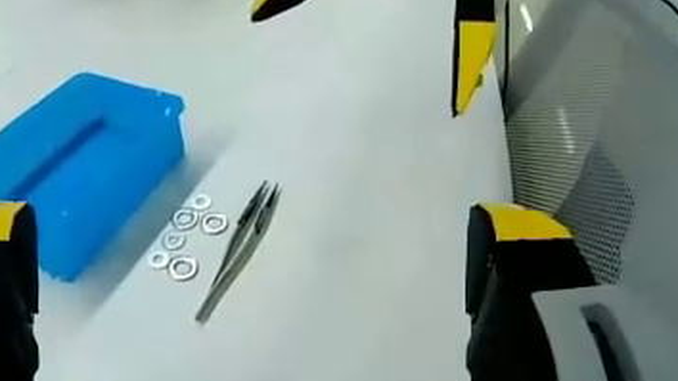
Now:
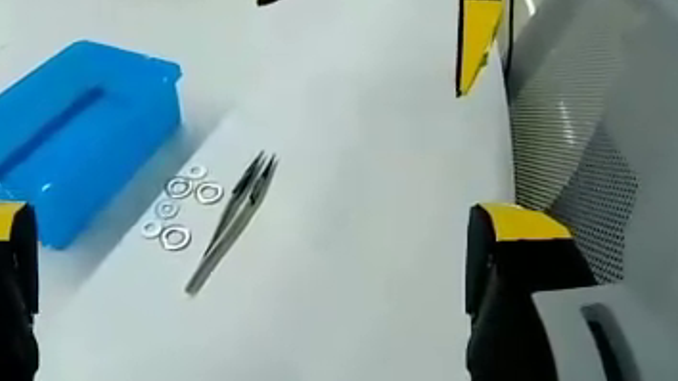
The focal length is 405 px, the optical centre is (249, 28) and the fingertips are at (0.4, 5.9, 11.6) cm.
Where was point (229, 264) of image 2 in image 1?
[236, 292]
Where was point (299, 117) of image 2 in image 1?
[300, 145]
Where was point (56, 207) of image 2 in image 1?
[63, 238]
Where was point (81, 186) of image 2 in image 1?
[87, 218]
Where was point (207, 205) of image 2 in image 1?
[213, 236]
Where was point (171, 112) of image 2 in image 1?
[174, 143]
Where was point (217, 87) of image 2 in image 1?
[219, 117]
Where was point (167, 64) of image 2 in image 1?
[170, 96]
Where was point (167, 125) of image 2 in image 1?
[171, 157]
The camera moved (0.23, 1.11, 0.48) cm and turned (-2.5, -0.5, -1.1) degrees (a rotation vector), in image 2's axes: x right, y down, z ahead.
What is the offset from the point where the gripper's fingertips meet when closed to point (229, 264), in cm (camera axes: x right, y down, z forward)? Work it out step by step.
In image 1: (236, 292)
Lens distortion: too large to triangulate
Estimated depth ≈ 20.6 cm
Right of the camera ≈ -1.2 cm
Down from the camera ≈ 13.7 cm
Offset = (right, down, depth) - fingertips = (-1.2, 13.7, 20.6) - (0.4, 5.9, 11.6) = (-1.6, 7.8, 9.0) cm
Is that point where the fingertips would close? no
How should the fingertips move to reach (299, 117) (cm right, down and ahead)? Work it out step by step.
In image 1: (300, 145)
Lens distortion: too large to triangulate
Estimated depth ≈ 32.3 cm
Right of the camera ≈ 4.1 cm
Down from the camera ≈ 7.3 cm
Offset = (right, down, depth) - fingertips = (4.1, 7.3, 32.3) - (0.4, 5.9, 11.6) = (3.7, 1.4, 20.7) cm
Is that point where the fingertips would close? no
